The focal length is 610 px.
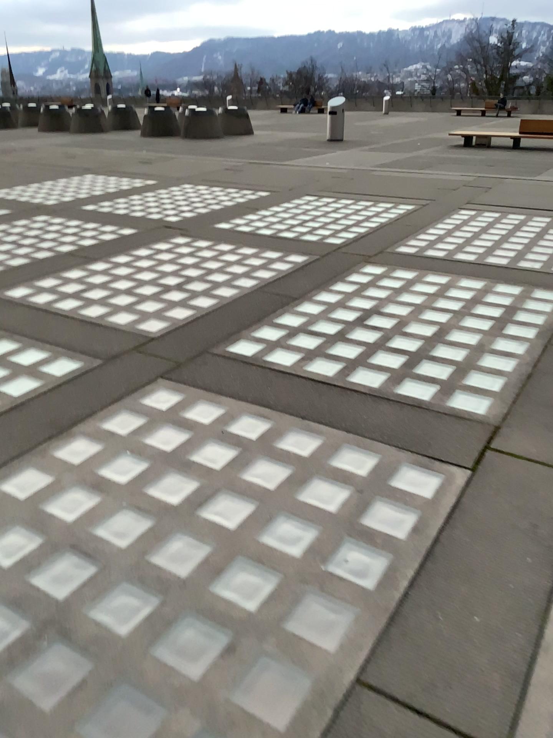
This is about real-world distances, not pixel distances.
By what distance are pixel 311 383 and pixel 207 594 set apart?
150 cm

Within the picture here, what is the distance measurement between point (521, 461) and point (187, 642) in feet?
5.12

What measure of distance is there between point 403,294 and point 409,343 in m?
0.85

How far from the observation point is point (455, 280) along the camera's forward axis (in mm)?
4691

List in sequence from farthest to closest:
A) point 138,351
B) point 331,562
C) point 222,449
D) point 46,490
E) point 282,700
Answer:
point 138,351 → point 222,449 → point 46,490 → point 331,562 → point 282,700

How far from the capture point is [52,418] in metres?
2.91

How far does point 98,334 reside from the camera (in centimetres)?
384

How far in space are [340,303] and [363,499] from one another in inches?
85.9

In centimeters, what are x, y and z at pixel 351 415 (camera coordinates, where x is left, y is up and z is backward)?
(-36, -26, -292)

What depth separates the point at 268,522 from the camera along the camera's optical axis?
7.27 ft

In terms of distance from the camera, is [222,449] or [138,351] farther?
[138,351]

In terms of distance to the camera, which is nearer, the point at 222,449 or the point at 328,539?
the point at 328,539

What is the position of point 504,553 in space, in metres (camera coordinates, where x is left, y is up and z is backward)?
(-0.77, -0.65, -2.06)

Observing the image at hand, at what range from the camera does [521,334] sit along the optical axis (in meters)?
3.75

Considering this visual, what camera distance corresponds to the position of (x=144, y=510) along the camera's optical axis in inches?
90.0

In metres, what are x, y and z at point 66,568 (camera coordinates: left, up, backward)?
(0.69, -0.68, -2.02)

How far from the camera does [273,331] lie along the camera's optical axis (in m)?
3.87

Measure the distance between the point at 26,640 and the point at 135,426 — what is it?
120 centimetres

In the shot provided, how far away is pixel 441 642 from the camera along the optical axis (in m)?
1.73

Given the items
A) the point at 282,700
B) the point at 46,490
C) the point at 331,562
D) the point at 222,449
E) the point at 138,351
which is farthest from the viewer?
the point at 138,351

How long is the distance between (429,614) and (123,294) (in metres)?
3.35

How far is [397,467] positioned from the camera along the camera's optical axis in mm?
2539

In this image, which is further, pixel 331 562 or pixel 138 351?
pixel 138 351
